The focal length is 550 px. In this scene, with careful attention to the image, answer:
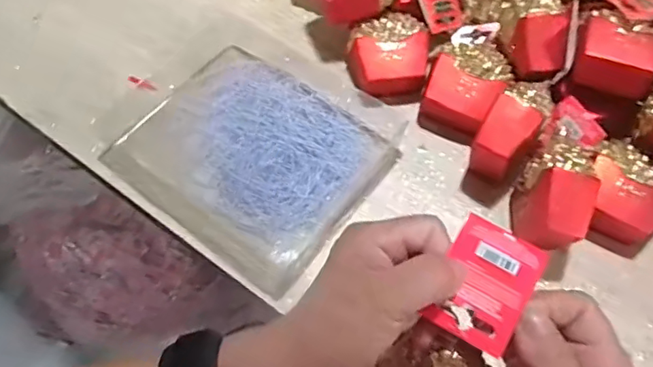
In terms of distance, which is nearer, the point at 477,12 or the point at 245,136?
the point at 245,136

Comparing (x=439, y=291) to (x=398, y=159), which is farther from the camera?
(x=398, y=159)

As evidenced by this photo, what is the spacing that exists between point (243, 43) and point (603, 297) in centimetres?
40.3

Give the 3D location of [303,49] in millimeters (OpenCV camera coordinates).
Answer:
(-23, -135, 549)

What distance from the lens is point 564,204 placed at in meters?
0.393

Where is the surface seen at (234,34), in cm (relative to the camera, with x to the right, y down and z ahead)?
(-9.5, -15.3, 56.0)

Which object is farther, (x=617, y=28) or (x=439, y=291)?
(x=617, y=28)

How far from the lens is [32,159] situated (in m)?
0.894

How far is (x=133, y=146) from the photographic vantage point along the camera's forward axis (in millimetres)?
499

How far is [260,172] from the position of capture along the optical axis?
1.521 feet

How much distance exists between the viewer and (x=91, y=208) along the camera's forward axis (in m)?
0.914

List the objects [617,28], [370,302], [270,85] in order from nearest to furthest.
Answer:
[370,302]
[617,28]
[270,85]

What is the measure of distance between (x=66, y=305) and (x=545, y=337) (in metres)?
0.947

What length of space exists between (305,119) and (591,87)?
240 millimetres

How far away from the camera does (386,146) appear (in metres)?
0.491

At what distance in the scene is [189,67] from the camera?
0.534 meters

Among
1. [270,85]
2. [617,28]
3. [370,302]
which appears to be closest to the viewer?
[370,302]

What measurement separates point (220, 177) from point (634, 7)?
0.374 m

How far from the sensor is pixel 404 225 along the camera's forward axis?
0.283 meters

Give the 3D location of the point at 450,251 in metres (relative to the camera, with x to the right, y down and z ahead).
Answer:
(0.065, 0.035, 0.285)

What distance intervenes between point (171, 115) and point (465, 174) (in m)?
0.274

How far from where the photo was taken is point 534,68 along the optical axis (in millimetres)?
469

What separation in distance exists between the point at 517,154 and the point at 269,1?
318mm
